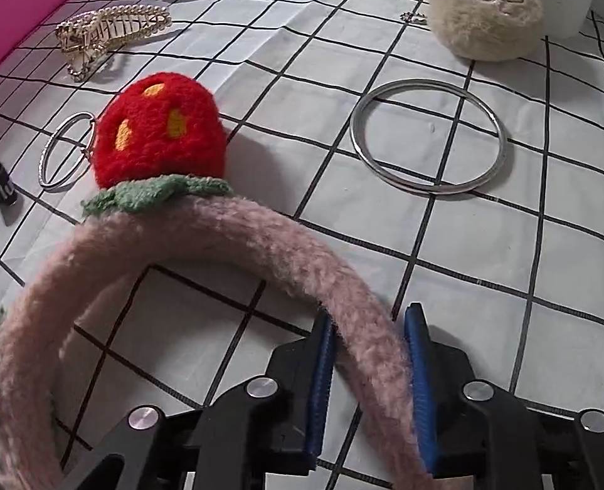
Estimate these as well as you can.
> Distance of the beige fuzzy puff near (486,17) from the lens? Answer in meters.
0.153 meters
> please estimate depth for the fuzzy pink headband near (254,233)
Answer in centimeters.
11.8 centimeters
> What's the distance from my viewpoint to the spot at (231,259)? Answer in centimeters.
13.4 centimeters
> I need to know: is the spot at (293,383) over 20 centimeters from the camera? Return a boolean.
false
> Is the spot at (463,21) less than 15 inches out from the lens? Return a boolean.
true
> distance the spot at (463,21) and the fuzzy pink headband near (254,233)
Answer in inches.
5.9 inches
